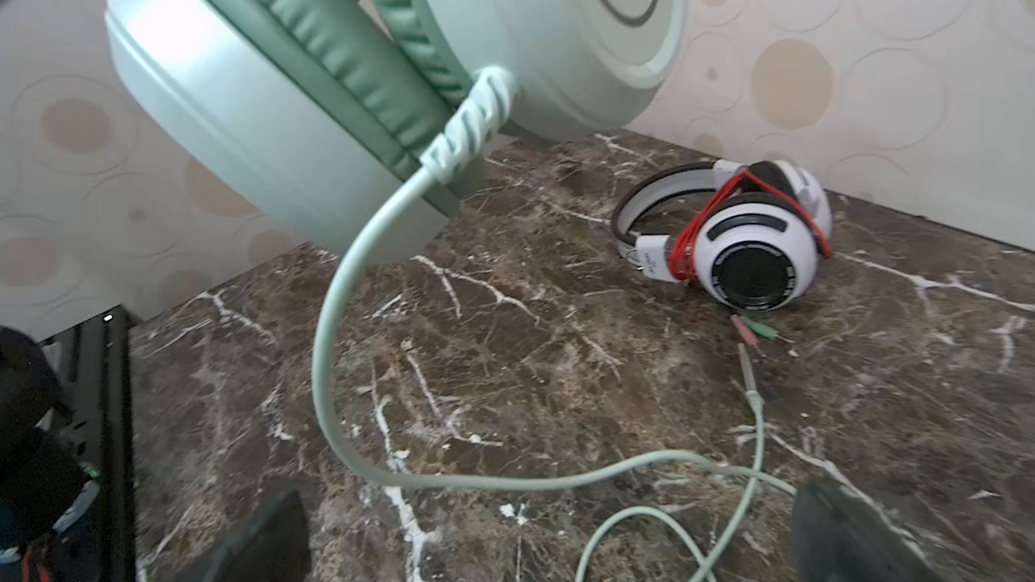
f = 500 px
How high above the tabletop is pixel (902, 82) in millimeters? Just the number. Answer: 113
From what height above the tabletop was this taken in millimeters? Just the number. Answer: 326
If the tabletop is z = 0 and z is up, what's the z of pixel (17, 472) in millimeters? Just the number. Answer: 68
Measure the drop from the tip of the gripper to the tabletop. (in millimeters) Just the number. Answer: 235
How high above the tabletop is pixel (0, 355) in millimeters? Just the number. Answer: 134
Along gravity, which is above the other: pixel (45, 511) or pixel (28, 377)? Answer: pixel (28, 377)
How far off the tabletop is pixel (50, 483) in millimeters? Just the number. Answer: 44
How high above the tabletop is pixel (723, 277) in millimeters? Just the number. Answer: 47
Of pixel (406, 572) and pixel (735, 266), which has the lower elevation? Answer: pixel (406, 572)
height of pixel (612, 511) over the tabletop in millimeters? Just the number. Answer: 0
